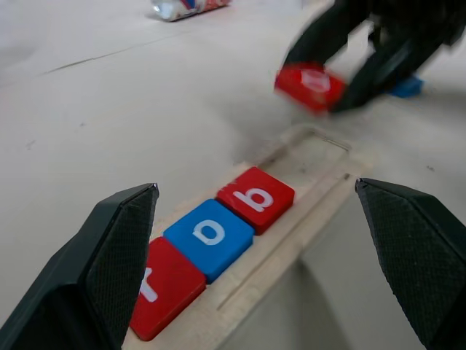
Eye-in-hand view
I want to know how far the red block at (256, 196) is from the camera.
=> 14.5 cm.
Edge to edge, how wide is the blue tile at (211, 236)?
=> 2.9 cm.
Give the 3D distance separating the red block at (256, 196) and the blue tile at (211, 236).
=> 3.2 cm.
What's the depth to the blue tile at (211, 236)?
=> 12.7 cm.
